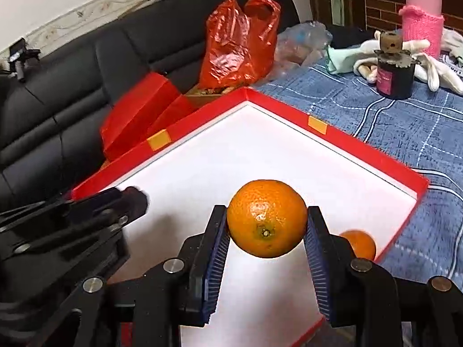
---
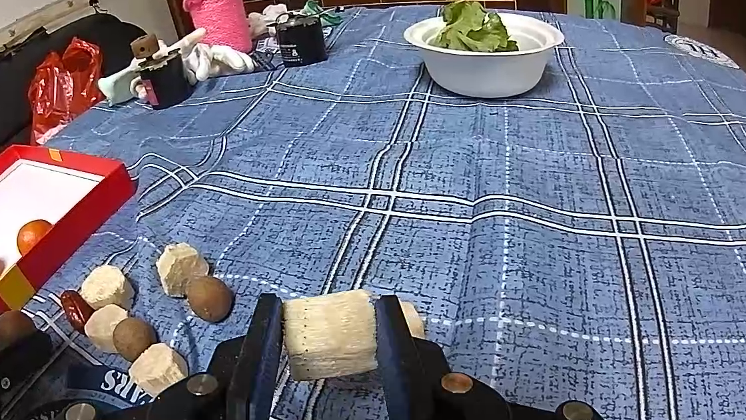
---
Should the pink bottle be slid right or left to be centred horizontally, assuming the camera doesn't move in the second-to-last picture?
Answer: left
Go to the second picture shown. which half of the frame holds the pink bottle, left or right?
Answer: left
